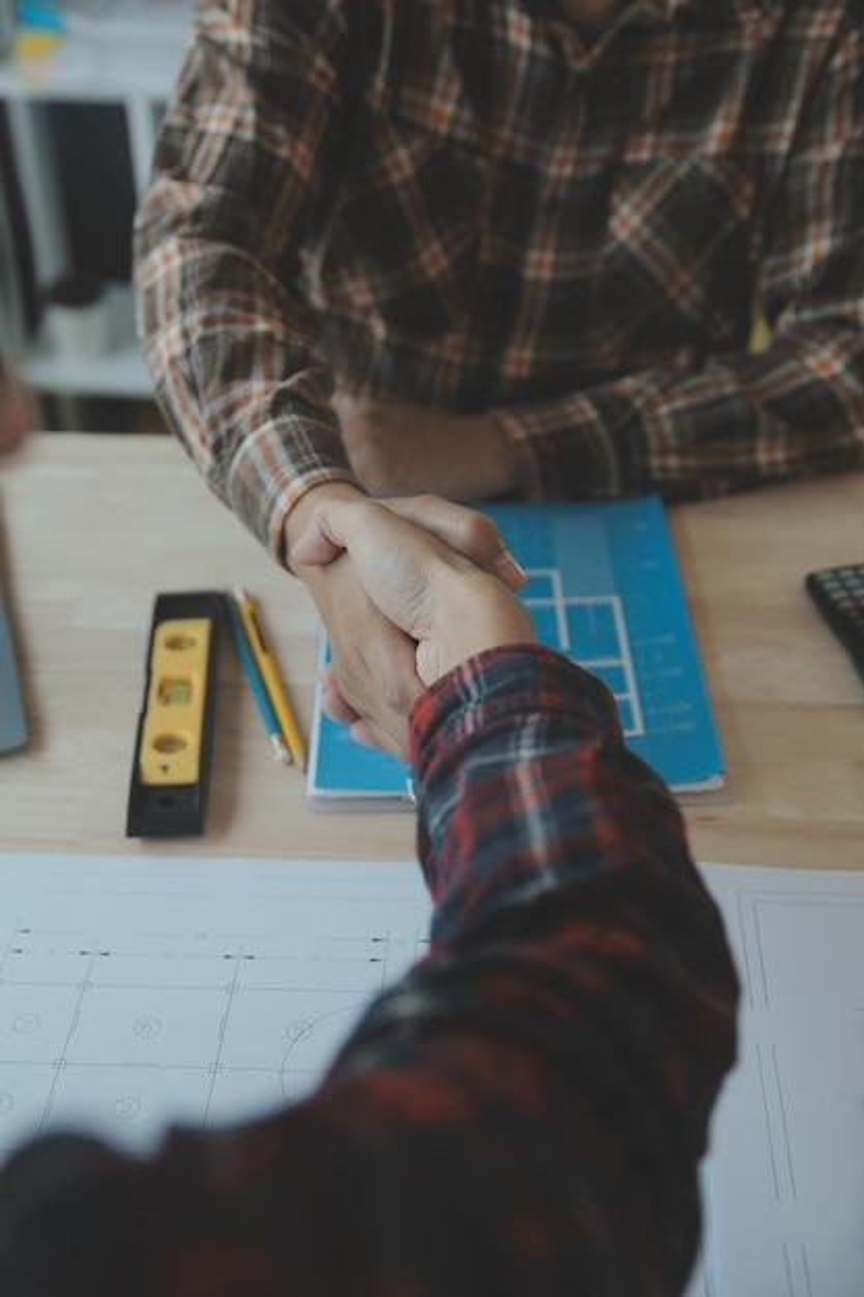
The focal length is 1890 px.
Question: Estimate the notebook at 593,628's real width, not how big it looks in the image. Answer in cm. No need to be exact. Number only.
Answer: 21

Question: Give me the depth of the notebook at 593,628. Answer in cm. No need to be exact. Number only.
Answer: 115

